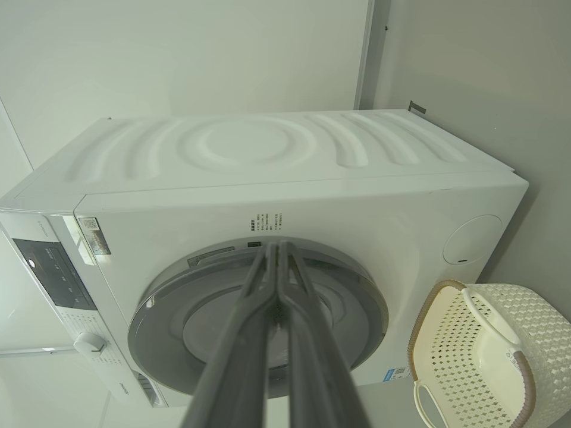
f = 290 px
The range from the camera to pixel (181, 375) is 56 cm.
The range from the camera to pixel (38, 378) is 126 cm.
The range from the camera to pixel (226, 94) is 93 cm.
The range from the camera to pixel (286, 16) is 84 cm.
